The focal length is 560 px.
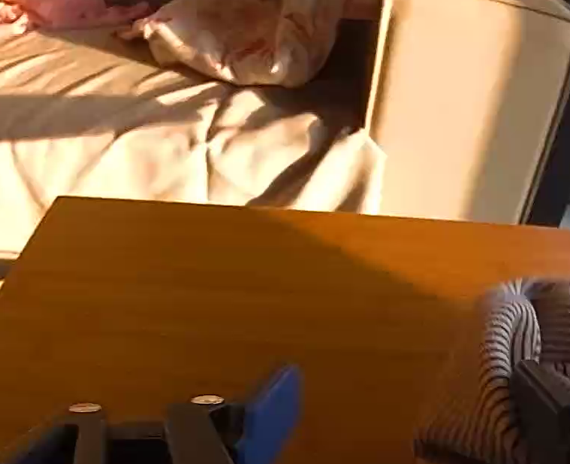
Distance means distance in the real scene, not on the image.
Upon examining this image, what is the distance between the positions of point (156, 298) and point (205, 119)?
428 mm

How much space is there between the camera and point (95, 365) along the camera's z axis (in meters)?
0.25

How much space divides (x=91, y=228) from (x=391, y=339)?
0.20 metres

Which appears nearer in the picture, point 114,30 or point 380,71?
point 380,71

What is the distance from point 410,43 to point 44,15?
2.378ft

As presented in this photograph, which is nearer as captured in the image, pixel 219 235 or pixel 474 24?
pixel 219 235

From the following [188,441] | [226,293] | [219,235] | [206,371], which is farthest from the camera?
[219,235]

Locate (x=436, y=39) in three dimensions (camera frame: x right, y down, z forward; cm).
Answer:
(16.4, -21.8, 59.0)

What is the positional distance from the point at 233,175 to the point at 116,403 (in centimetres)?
45.9

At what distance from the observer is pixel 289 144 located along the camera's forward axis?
0.67 metres

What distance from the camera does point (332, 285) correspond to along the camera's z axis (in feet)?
1.03

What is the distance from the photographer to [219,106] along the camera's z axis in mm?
705

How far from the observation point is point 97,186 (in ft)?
2.26

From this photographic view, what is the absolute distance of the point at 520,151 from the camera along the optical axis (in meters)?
0.66

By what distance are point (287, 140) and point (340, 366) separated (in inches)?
17.43

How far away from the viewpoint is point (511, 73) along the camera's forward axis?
60.0cm

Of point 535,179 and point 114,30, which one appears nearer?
point 535,179

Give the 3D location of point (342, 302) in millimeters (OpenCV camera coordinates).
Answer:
(31, 38, 302)

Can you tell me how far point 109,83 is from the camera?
2.463ft

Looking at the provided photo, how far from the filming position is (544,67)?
59.0 centimetres

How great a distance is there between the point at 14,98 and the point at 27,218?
0.17 meters

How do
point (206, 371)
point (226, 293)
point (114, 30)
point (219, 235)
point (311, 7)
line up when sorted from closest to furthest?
point (206, 371), point (226, 293), point (219, 235), point (311, 7), point (114, 30)

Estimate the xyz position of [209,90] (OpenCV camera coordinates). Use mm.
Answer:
(-104, -185, 730)
